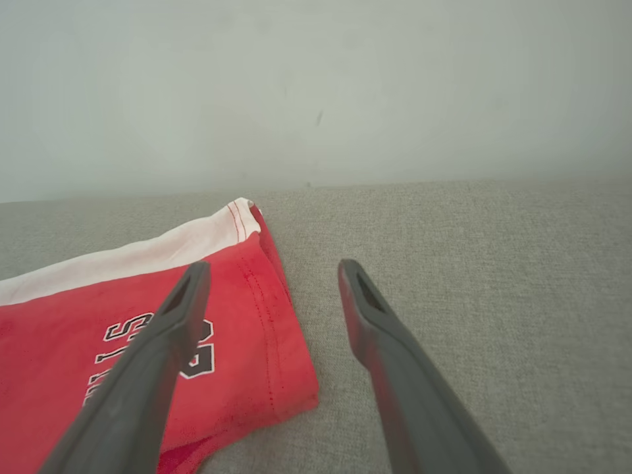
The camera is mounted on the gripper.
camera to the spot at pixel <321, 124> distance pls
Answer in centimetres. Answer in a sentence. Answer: The spot at pixel <321, 124> sits about 38.0 centimeters away.
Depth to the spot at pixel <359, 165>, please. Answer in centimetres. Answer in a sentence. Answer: Its depth is about 40.4 centimeters.
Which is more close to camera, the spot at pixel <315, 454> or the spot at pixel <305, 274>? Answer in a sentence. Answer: The spot at pixel <315, 454> is closest.
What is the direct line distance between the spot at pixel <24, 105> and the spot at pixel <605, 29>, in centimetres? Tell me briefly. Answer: 68.2 centimeters or so.
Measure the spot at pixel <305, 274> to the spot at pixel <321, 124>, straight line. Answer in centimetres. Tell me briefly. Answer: Just about 23.4 centimeters.
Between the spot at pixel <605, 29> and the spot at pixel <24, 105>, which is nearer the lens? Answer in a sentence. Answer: That would be the spot at pixel <605, 29>.
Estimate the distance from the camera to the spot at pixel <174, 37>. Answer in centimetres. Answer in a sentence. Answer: Its depth is about 34.6 centimeters.
